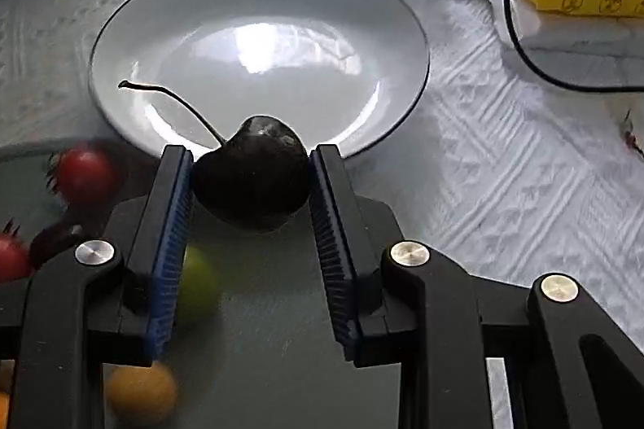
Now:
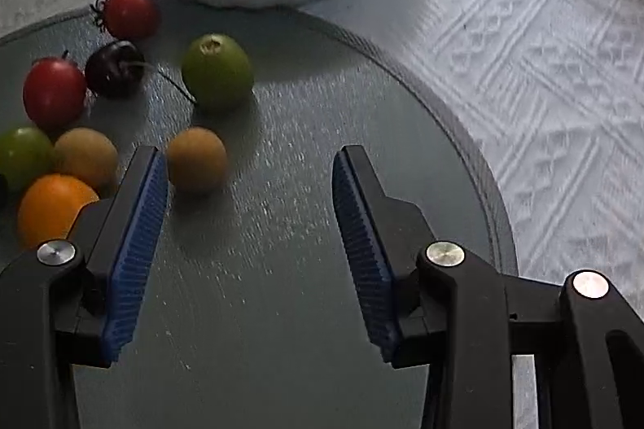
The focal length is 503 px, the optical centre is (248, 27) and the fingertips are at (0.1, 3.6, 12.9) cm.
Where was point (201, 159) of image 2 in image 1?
[145, 399]
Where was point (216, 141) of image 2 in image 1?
[165, 379]
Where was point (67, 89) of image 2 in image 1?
[9, 271]
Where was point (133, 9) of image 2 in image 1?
[88, 177]
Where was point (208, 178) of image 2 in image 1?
[157, 412]
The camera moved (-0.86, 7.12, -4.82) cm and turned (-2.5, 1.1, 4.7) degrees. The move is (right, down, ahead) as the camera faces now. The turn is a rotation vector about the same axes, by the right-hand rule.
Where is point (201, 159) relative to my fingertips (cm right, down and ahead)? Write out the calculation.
In image 1: (145, 399)
Lens distortion: too large to triangulate
Estimated depth ≈ 18.1 cm
Right of the camera ≈ -1.7 cm
Down from the camera ≈ 4.9 cm
From the fingertips = (right, down, depth) - fingertips = (-1.7, 4.9, 18.1) - (0.1, 3.6, 12.9) = (-1.8, 1.3, 5.2) cm
Would the fingertips close on that exact spot? no
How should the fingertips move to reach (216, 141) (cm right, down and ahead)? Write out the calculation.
In image 1: (165, 379)
Lens distortion: too large to triangulate
Estimated depth ≈ 18.7 cm
Right of the camera = (x - centre x) · depth / focal length = (216 - 248) · 18.7 / 503 = -1.2 cm
Down from the camera = (y - centre y) · depth / focal length = (141 - 27) · 18.7 / 503 = 4.2 cm
From the fingertips = (right, down, depth) - fingertips = (-1.2, 4.2, 18.7) - (0.1, 3.6, 12.9) = (-1.3, 0.6, 5.8) cm
Would the fingertips close on that exact spot? no
